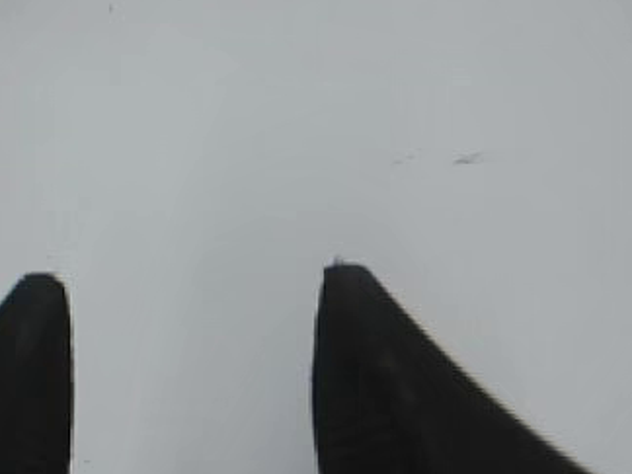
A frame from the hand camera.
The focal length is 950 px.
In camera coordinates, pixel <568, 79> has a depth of 17.4 inches.
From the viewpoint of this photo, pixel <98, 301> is 14.4 inches away.
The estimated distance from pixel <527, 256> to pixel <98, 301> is 6.7 inches.
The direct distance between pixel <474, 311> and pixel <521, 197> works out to 2.3 inches.
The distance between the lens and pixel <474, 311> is 15.0 inches.
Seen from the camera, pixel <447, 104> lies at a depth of 16.9 inches.
